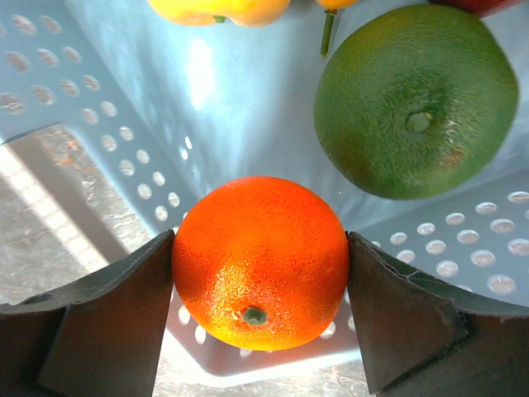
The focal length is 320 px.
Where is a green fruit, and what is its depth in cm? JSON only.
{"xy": [416, 103], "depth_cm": 11.4}
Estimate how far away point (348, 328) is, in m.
0.15
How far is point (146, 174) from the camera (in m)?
0.17
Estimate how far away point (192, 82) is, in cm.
17.5
